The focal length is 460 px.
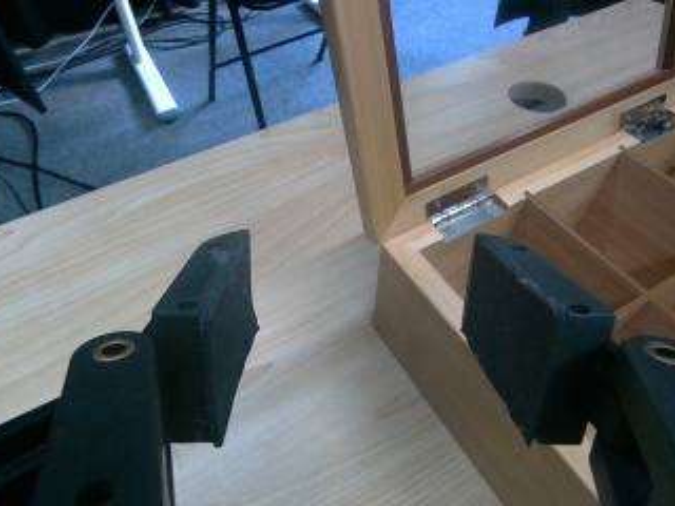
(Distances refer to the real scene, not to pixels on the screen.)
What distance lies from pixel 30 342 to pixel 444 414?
0.774ft

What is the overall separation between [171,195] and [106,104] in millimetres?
1368

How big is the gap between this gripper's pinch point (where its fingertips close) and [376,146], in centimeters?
9.5

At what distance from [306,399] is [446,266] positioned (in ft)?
0.328

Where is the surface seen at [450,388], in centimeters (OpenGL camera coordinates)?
(5.1, -6.1, -20.8)

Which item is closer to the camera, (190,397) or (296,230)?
(190,397)

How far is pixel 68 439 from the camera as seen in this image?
2.02 inches

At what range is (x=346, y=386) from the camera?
0.245m

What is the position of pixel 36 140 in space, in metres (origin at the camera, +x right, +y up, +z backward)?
(-0.919, 0.345, -1.356)

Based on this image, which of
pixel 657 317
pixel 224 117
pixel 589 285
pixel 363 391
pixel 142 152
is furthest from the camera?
pixel 224 117

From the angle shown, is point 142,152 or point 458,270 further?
point 142,152

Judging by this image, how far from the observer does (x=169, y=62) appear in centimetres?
161.3

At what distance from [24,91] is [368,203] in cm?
137.4

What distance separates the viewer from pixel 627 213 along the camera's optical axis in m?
0.264

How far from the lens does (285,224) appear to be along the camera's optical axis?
317mm

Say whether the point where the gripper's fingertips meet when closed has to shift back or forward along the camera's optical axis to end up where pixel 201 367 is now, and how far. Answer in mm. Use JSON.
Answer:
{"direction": "back", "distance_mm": 41}

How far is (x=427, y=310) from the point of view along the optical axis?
0.197 m

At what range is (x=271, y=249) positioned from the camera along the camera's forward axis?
0.303 meters

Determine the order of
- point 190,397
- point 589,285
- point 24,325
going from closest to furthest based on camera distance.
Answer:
1. point 190,397
2. point 589,285
3. point 24,325

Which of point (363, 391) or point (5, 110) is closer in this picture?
point (363, 391)

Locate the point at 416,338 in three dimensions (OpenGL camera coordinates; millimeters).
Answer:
(37, -41, -219)

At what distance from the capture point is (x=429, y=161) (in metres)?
0.211

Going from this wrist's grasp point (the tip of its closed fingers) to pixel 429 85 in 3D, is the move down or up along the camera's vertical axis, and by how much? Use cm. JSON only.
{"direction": "up", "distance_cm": 8.3}

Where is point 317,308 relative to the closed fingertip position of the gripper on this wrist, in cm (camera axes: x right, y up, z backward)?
(-1.7, -2.6, -16.1)

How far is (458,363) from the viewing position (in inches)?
7.52

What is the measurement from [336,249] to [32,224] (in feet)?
0.720

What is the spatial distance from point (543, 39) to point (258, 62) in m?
1.525
